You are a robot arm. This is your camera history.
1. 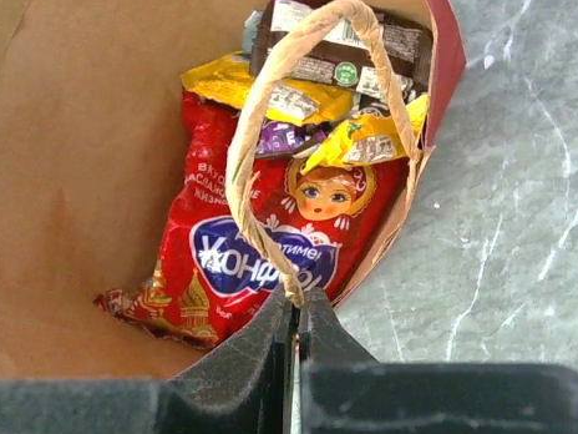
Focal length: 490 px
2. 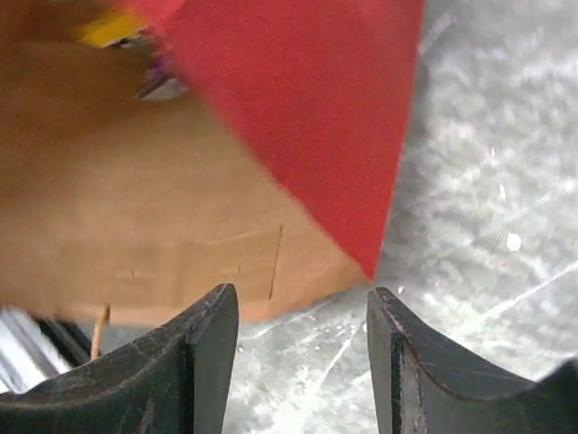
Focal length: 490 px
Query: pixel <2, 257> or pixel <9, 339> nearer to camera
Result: pixel <2, 257>
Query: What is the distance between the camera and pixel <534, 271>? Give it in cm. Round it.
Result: 26
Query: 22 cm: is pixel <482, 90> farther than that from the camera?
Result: Yes.
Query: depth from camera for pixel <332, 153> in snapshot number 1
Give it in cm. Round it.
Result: 34
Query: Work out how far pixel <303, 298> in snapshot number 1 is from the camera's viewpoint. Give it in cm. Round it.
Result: 13
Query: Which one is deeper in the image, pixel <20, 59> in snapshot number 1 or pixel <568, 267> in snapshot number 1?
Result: pixel <568, 267> in snapshot number 1
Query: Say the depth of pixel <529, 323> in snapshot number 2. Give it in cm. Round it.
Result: 25
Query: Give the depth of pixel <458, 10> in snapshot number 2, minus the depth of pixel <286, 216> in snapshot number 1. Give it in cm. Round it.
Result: -5
